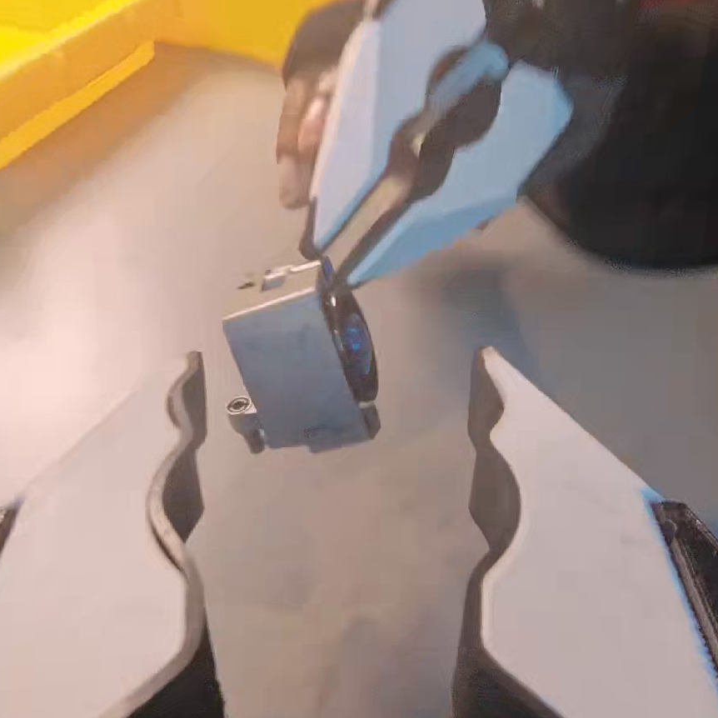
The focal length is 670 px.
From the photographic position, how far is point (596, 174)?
366 millimetres

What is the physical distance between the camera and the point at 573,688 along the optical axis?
0.066 m

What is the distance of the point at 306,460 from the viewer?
240mm

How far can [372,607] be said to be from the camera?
0.654 ft

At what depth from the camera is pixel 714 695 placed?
2.57 inches

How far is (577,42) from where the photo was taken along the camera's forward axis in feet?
0.737

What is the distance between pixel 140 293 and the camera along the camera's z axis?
0.302 meters

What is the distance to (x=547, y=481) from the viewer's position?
0.097 metres

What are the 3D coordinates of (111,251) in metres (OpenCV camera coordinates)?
(-0.117, -0.048, 0.322)

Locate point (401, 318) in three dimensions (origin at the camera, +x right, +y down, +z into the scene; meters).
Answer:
(0.019, -0.016, 0.306)

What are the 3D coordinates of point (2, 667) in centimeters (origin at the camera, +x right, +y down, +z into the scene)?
(-3.7, 3.3, 6.7)

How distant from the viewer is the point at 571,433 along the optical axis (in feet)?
0.354
